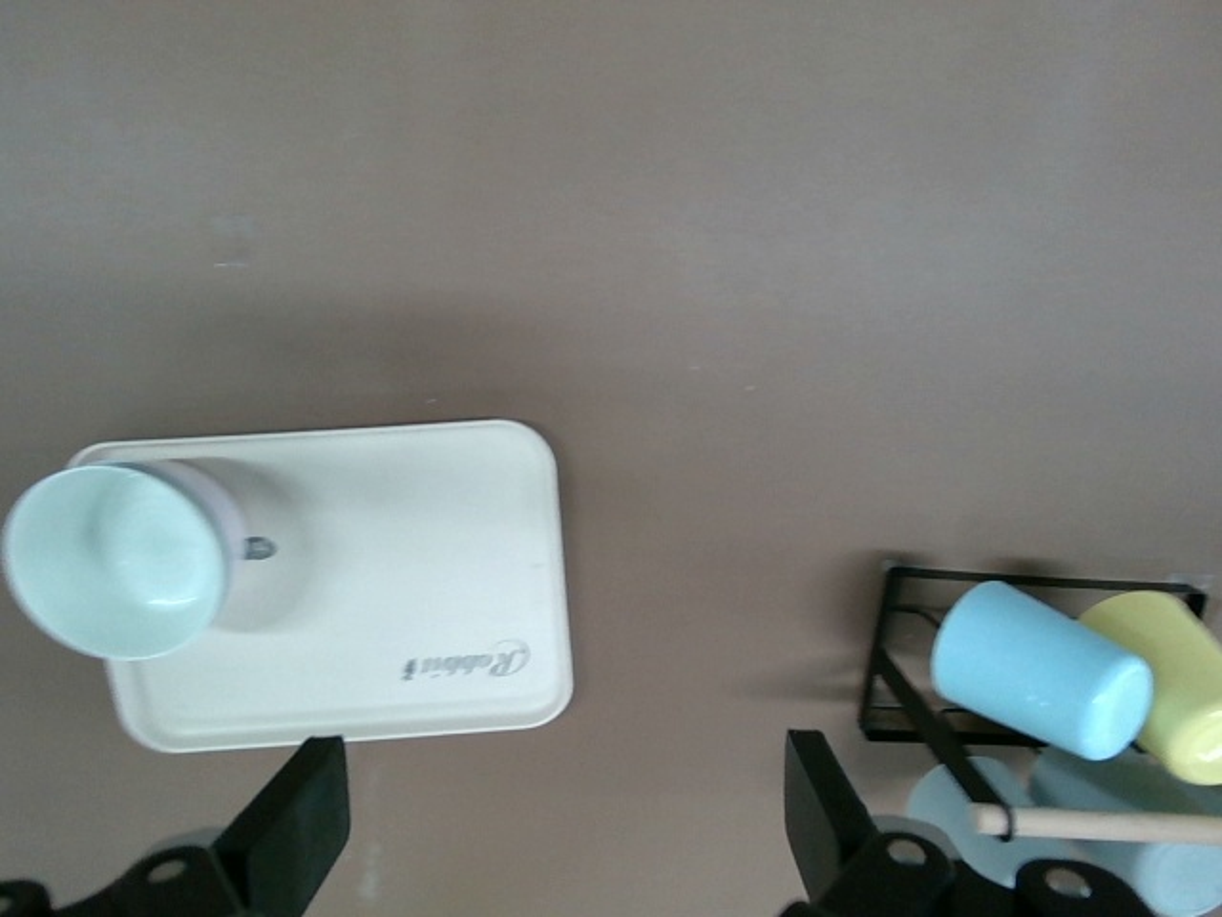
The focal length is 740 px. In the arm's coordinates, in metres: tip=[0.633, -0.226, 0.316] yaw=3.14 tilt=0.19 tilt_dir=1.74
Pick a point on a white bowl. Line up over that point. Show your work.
White bowl: pixel (111, 562)
Spot straight below the gripper: (582, 426)
Offset right in the image ~ -0.298 m
Offset up in the image ~ -0.072 m
Image right, in the arm's axes = (cos(yaw), sin(yaw)) = (cos(3.14), sin(3.14)) = (-1.000, 0.002)
Image up, in the arm's axes = (-sin(yaw), cos(yaw)) = (-0.002, -1.000)
Move = offset right * image right + offset up * image up = -0.298 * (-1.000, 0.002) + (-0.072) * (-0.002, -1.000) = (0.298, 0.071) m
Goal = tip + move = (0.633, -0.226) + (0.298, 0.071) = (0.931, -0.155) m
Distance to move = sqrt(0.298**2 + 0.071**2) = 0.306 m
Lined up already (within 0.02 m)? 0.306 >= 0.02, so no
